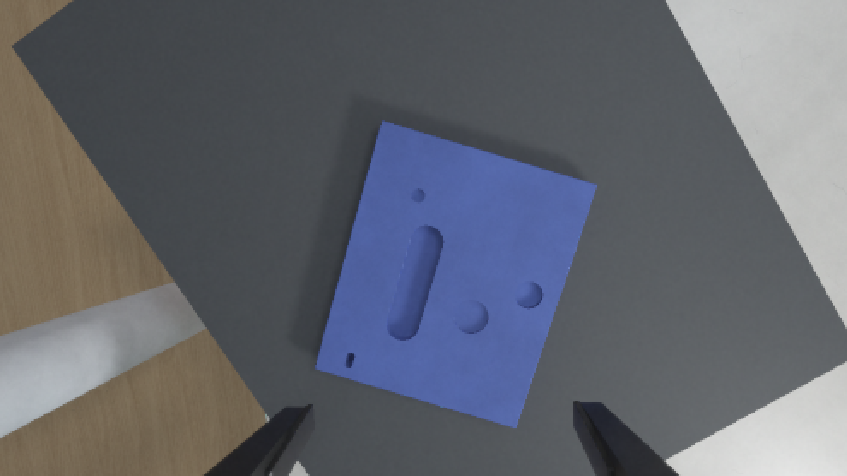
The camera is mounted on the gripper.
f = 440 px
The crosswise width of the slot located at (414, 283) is 24 mm.
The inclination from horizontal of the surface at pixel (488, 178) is 0 degrees.
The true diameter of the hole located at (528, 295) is 20 mm.
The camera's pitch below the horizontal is 82 degrees.
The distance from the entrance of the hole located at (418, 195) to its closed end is 4 mm.
